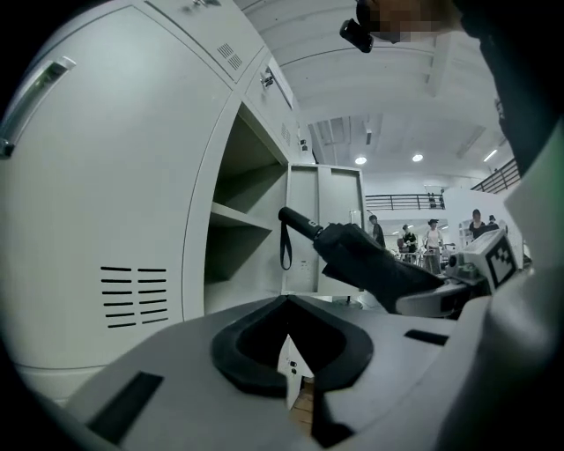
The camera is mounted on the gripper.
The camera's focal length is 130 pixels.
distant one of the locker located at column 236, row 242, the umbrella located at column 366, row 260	locker
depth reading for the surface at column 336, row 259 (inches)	7.1
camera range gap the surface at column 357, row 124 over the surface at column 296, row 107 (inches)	113.1
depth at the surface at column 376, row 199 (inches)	198.3
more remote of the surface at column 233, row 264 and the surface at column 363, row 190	surface at column 233, row 264
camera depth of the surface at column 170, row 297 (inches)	4.2
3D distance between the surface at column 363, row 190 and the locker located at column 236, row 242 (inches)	18.7
